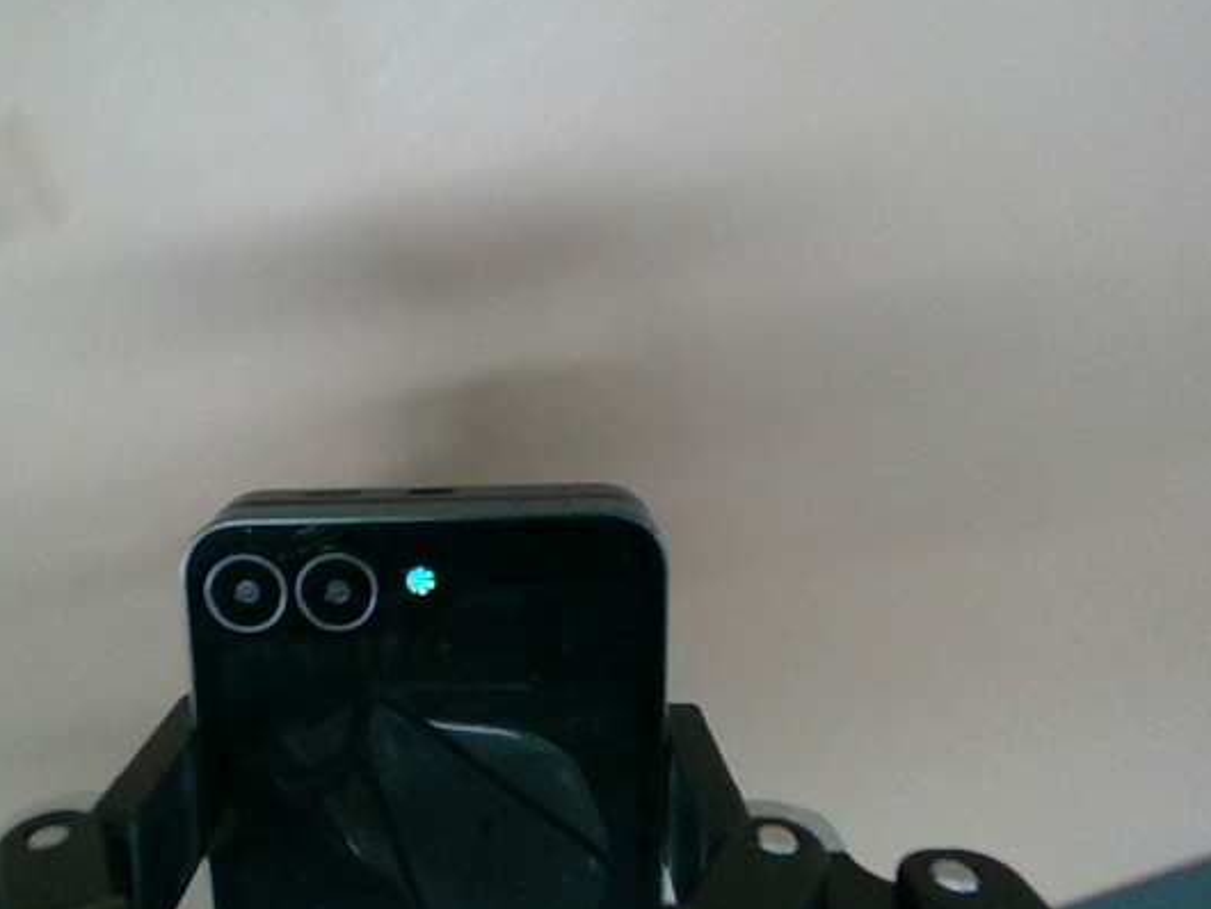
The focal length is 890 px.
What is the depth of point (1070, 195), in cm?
26.5
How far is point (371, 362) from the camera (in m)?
0.27
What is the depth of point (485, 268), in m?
0.26
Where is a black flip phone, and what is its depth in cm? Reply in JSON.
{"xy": [430, 663], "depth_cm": 13.8}
